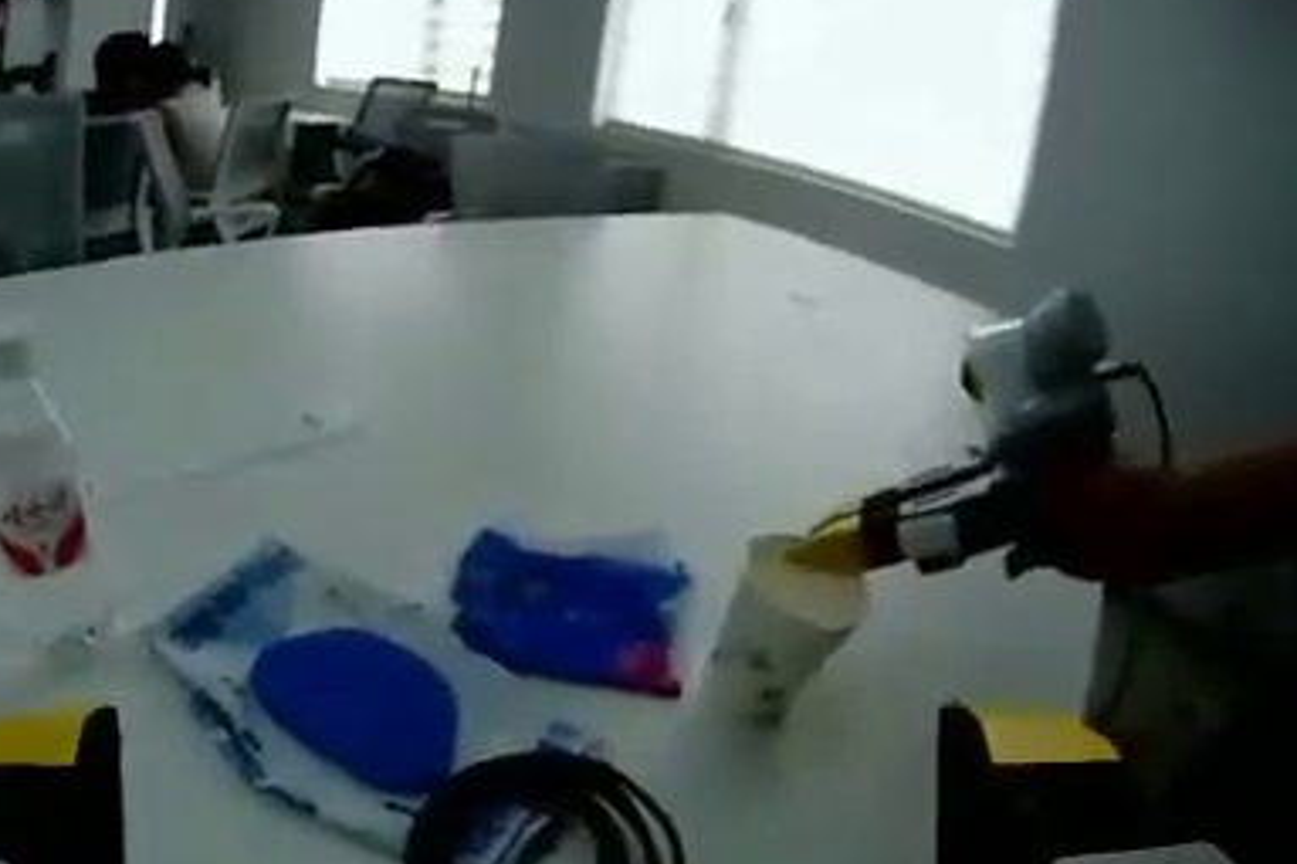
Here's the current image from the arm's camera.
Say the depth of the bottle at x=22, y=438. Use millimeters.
approximately 247 millimeters
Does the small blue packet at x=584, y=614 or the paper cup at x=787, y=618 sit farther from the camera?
the small blue packet
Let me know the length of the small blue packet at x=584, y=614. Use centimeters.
approximately 12 centimeters
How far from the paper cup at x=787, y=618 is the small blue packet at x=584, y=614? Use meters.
approximately 0.12 meters
